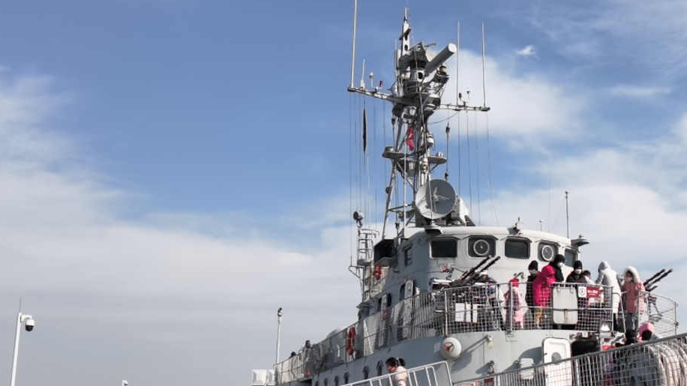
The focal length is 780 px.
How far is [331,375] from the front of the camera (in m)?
21.7

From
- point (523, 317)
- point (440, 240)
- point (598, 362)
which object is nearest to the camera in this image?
point (598, 362)

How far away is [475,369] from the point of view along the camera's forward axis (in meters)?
13.5

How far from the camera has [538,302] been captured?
14020 millimetres

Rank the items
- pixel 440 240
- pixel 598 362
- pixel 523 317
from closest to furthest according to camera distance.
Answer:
1. pixel 598 362
2. pixel 523 317
3. pixel 440 240

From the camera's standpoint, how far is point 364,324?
19.3 m

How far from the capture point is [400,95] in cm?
2511

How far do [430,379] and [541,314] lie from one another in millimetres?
2404

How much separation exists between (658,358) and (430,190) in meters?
14.5

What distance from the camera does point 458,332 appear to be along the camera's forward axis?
45.9ft

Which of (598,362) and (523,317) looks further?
(523,317)

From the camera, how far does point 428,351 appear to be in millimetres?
14327

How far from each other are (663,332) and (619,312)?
1100mm

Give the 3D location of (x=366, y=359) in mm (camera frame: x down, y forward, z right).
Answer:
(3906, 18152, 552)

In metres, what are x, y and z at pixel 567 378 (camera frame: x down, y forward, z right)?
(2.29, 9.16, 2.75)

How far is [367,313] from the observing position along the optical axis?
2205 cm

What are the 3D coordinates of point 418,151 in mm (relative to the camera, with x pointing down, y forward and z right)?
(-1296, 24600, 2390)

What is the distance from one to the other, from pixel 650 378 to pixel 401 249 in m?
12.3

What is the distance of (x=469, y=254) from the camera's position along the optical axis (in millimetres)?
17824

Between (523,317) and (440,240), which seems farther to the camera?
(440,240)

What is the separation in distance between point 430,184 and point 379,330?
5281mm

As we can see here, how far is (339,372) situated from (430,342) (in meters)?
6.89
